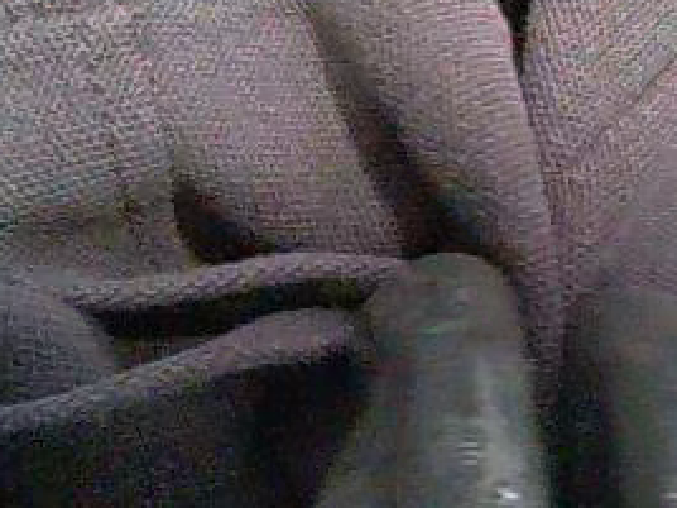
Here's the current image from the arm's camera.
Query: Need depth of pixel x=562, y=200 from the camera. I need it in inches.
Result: about 3.7 inches
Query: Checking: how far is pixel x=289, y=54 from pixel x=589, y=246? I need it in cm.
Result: about 3.3 centimetres
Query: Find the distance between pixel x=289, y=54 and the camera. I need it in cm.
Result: about 9.3 centimetres
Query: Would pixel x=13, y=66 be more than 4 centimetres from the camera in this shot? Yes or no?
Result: yes
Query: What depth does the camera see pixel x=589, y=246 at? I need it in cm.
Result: about 9.4 centimetres
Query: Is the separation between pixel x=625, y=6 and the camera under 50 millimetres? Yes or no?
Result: no
